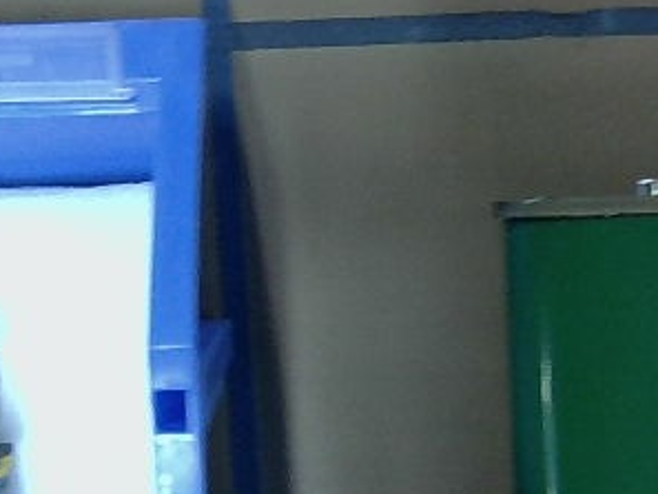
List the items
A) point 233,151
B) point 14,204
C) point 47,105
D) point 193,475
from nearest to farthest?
point 193,475, point 47,105, point 14,204, point 233,151

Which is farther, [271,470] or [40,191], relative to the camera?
[271,470]

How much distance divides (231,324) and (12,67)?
12.2 cm

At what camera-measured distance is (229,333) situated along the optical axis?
0.37 metres

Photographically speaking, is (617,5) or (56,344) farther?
(617,5)

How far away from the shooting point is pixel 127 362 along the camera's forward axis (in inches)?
13.73

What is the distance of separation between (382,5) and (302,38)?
0.103ft

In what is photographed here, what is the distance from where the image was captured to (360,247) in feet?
1.25

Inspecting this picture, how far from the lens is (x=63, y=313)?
0.35 meters

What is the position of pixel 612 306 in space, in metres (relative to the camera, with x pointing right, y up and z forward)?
(0.086, -0.018, 0.317)

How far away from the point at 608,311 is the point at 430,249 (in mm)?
83

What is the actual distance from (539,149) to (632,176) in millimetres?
36

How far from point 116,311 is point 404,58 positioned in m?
0.14

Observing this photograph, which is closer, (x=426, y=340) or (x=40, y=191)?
(x=40, y=191)

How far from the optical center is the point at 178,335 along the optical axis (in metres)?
0.24

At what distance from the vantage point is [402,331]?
383 mm

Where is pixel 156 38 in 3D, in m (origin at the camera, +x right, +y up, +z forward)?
(-0.054, 0.065, 0.323)

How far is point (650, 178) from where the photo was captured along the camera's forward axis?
0.38 metres

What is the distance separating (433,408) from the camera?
0.39m

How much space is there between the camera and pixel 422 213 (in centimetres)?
38.1

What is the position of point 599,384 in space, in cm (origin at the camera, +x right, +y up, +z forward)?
(8.3, -4.2, 31.8)

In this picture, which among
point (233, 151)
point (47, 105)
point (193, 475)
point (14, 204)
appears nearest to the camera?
point (193, 475)
